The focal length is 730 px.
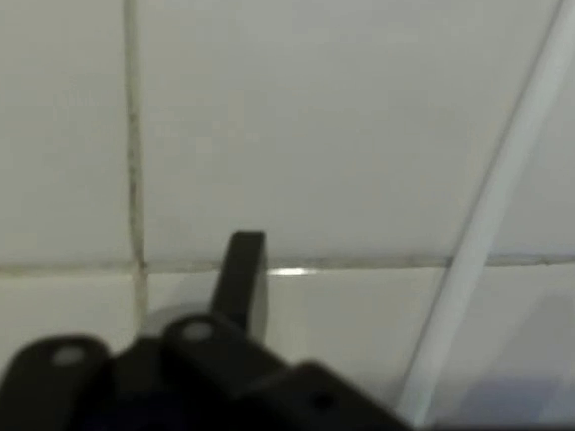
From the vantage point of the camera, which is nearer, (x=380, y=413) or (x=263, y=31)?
(x=380, y=413)

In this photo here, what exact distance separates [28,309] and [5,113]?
0.047 meters

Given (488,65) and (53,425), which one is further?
(488,65)

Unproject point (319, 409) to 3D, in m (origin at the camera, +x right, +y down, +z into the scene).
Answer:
(0.004, 0.024, 0.091)

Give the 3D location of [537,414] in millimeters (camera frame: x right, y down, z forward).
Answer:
(66, 53, 193)

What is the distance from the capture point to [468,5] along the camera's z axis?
174 millimetres

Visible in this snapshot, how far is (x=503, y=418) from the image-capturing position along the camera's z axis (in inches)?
7.58

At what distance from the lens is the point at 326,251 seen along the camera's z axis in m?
0.183

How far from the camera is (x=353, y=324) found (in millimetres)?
186

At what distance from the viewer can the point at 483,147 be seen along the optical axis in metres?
0.180

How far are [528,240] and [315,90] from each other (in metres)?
0.067

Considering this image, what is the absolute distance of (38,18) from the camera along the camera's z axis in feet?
0.560

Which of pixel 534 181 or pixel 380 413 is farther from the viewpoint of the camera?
pixel 534 181

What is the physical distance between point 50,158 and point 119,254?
0.028 meters

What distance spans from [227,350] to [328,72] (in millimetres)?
86

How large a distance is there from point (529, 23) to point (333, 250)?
0.074 m

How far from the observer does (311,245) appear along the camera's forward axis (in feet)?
0.599

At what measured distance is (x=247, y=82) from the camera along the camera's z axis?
0.574ft

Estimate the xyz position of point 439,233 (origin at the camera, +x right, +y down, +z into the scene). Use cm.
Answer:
(3.9, 0.4, 18.3)

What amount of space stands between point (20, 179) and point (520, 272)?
0.412 ft

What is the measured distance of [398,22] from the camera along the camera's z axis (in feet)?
0.570
